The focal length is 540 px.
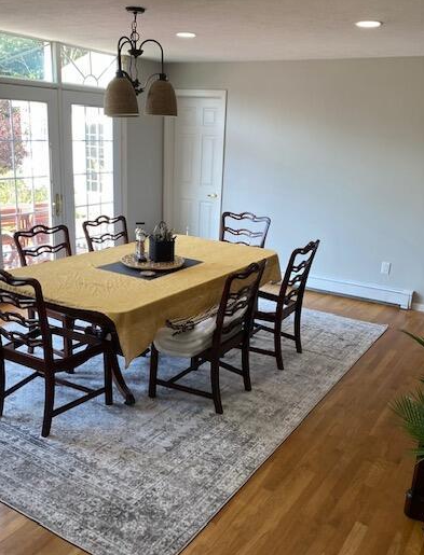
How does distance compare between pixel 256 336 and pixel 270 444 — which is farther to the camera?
pixel 256 336

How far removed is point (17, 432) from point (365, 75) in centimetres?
444

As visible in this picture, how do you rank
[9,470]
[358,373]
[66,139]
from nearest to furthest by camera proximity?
[9,470]
[358,373]
[66,139]

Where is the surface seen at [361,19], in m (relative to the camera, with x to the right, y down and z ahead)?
(0.93, -1.60, 3.40)

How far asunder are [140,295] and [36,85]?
9.59 feet

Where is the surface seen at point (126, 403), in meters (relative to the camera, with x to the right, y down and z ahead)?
(-0.52, 0.77, 3.26)

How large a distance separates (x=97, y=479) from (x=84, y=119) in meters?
4.04

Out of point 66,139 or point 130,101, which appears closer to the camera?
point 130,101

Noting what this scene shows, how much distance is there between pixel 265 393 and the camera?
3.50m

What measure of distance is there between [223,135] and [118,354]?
362 centimetres

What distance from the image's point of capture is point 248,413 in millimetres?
3246

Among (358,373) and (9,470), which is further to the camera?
(358,373)

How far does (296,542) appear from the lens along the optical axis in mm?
2234

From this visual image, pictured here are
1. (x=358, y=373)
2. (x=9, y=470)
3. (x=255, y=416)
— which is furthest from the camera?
(x=358, y=373)

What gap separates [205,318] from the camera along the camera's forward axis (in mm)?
3202

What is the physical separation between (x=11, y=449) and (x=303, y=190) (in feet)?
13.4

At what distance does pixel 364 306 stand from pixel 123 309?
11.0ft

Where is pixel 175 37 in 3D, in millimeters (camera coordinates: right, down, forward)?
(-291, -1906, 4339)

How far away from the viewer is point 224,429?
10.0 feet

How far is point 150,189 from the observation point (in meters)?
6.56

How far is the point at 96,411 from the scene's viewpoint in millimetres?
3175

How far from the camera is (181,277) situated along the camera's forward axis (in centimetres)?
343

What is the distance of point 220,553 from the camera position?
2158mm
